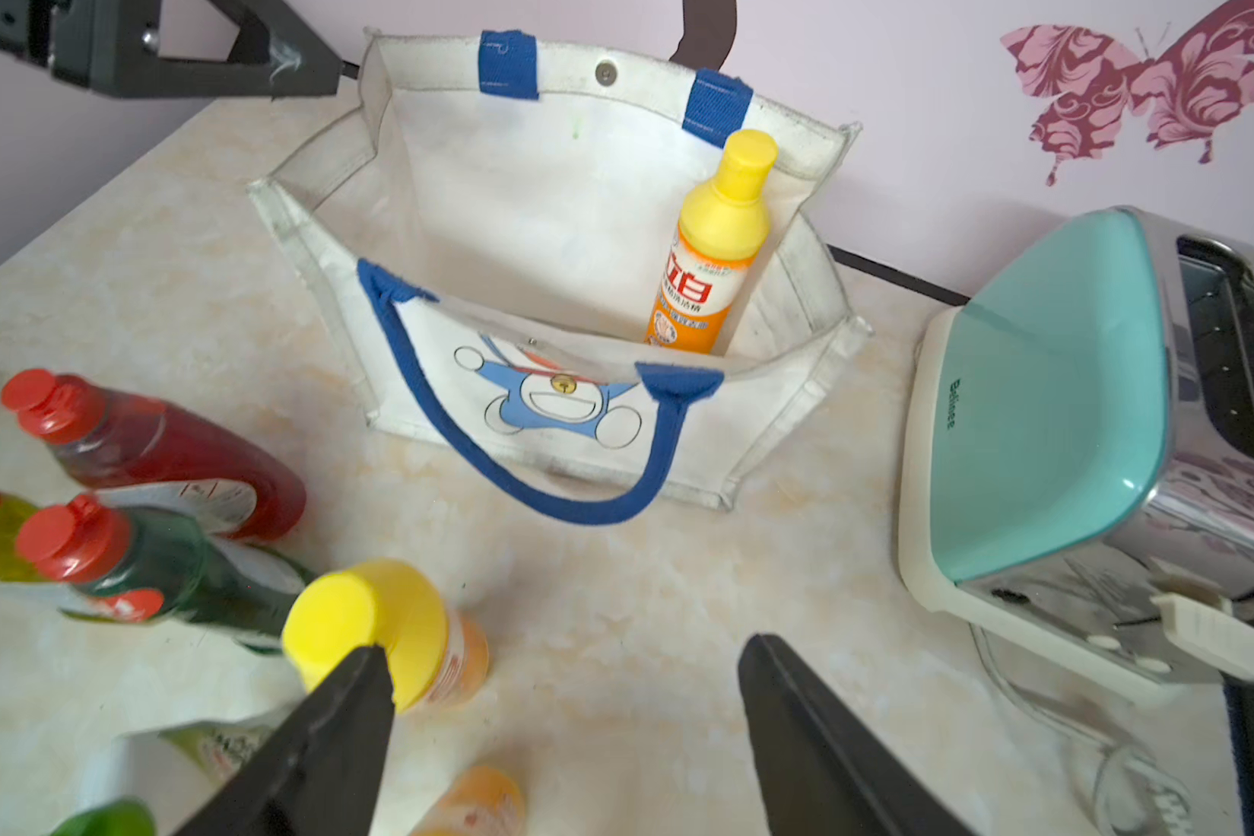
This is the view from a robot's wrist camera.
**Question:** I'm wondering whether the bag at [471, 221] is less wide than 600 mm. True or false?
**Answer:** True

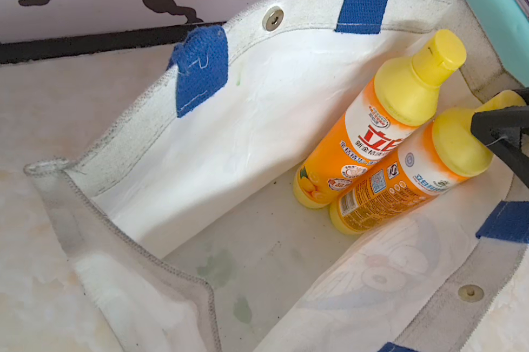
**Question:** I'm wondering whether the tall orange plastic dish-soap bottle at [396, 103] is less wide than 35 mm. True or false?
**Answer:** False

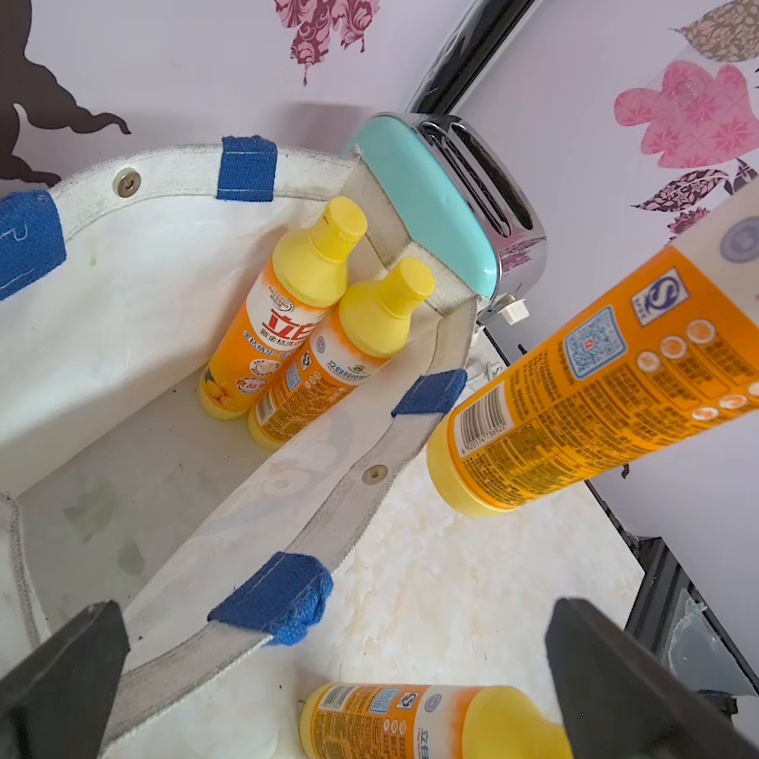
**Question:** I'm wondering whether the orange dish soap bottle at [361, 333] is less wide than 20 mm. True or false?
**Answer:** False

